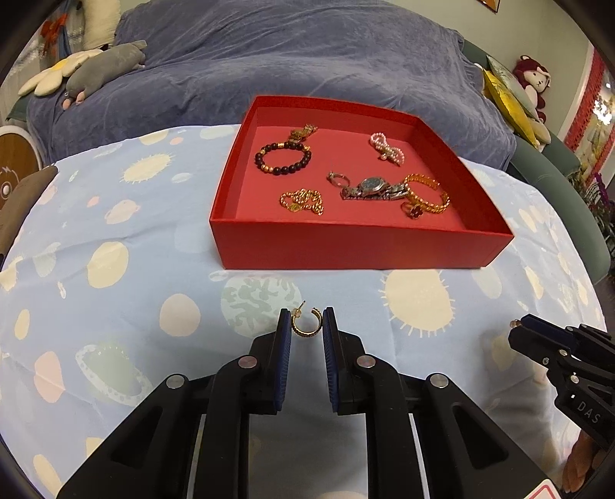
(1) what is distance of the pearl bow @ x=386, y=148 to the camera
Measure in cm. Digits only.
Solution: 27.1
(2) How far is the blue-covered sofa @ x=288, y=58 away from pixel x=255, y=223 in cm? Digits only.
Solution: 90.7
(3) The blue-covered sofa @ x=288, y=58 vs the watch @ x=371, y=188: is the first one farther from the camera? Write 1 for yes and 0 for no.
Solution: 1
(4) What is the depth value of pixel x=255, y=223 in cm? Digits only.
Solution: 12.6
(5) I need to know which is nearer the camera, pixel x=396, y=365 or pixel x=506, y=258.
Solution: pixel x=396, y=365
(6) How far away does the red box @ x=361, y=246 sit from the point where this was shot in cm? Digits only.
Solution: 14.9
